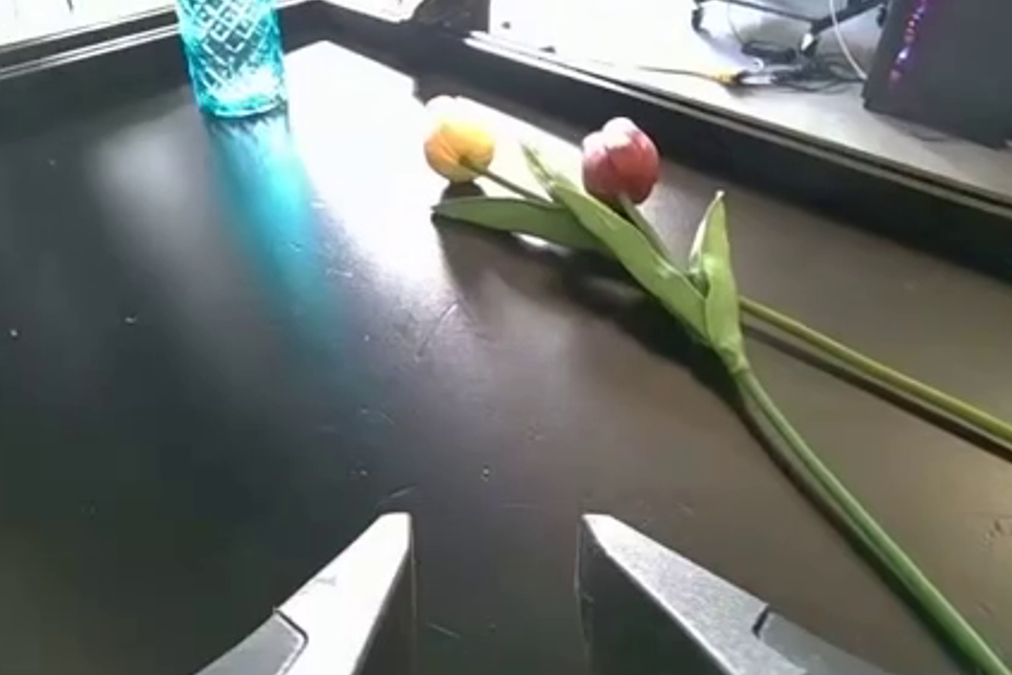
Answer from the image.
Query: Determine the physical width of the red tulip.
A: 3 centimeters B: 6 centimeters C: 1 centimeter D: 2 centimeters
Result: A
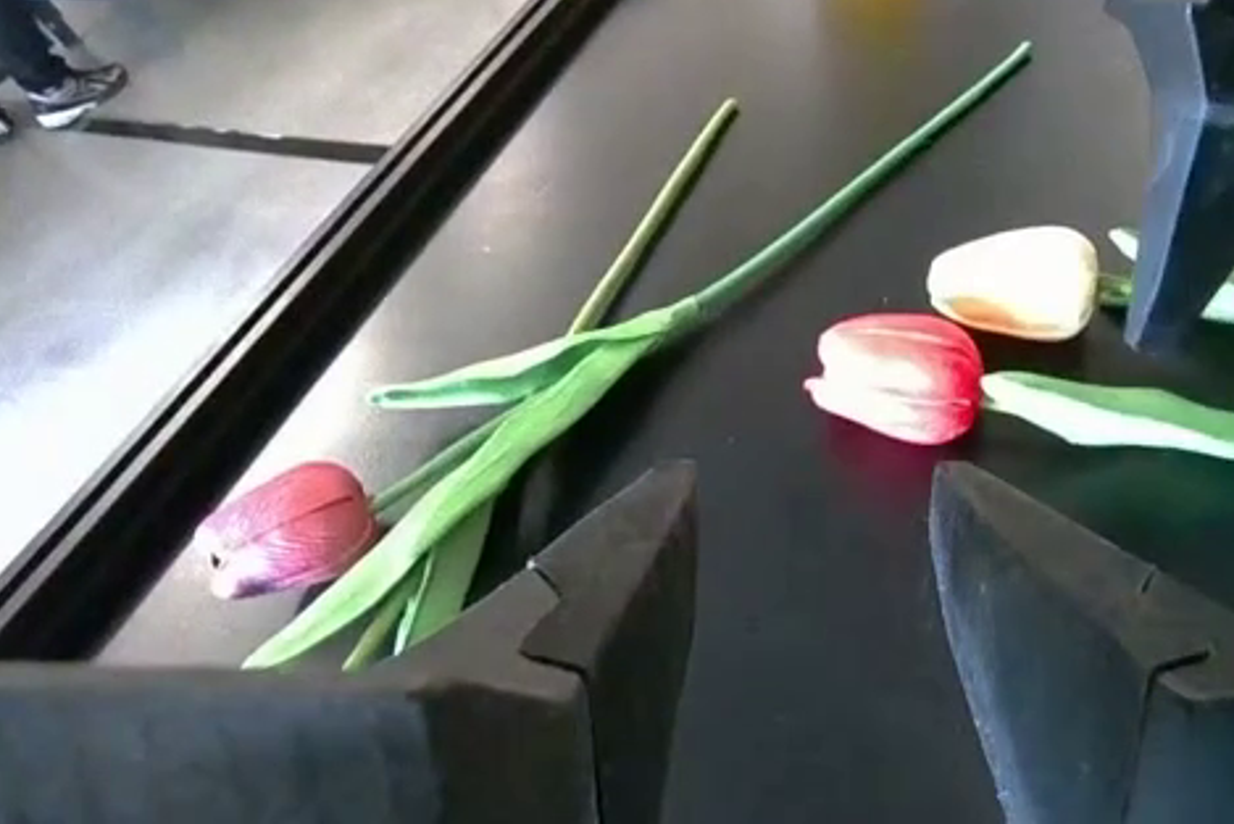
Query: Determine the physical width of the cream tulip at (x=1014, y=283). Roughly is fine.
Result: 3 centimeters.
